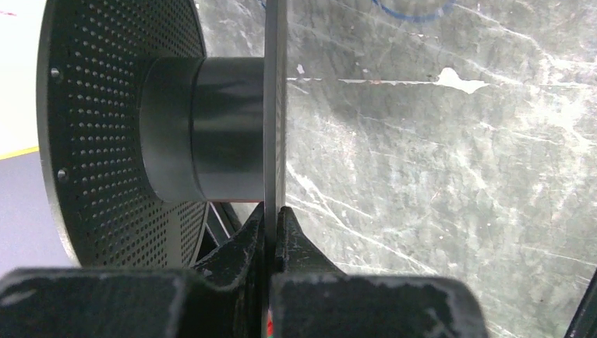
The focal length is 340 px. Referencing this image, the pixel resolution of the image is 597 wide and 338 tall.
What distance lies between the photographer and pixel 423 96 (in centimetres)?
27.4

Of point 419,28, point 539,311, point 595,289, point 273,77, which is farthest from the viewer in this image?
point 539,311

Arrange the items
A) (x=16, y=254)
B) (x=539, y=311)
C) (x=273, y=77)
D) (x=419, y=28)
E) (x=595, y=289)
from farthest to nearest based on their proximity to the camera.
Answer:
(x=16, y=254) → (x=539, y=311) → (x=595, y=289) → (x=419, y=28) → (x=273, y=77)

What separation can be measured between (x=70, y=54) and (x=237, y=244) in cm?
8.1

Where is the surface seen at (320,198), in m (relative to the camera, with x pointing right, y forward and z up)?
(0.024, 0.371, -0.032)

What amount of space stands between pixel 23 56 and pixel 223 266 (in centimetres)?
45.9

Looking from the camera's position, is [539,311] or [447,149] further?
[539,311]

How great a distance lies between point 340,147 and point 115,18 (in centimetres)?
23.4

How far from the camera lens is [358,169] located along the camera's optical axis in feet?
1.091

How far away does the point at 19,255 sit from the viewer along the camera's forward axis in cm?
52.5

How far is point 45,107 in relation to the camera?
0.099 metres

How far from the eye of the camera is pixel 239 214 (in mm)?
445

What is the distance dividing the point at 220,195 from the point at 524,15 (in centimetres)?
22.5

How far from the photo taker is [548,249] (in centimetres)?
28.7

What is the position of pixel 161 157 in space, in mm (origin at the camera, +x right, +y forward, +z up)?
(-64, 157, 5)

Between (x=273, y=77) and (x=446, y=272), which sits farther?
(x=446, y=272)

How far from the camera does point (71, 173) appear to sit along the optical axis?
0.111m

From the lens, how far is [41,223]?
1.794ft

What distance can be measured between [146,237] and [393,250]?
27.3cm

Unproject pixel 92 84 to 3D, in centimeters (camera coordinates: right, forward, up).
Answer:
(-7.3, 11.6, 3.0)

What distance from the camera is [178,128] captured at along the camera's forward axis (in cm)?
15.5

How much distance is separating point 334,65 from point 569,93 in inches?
6.68
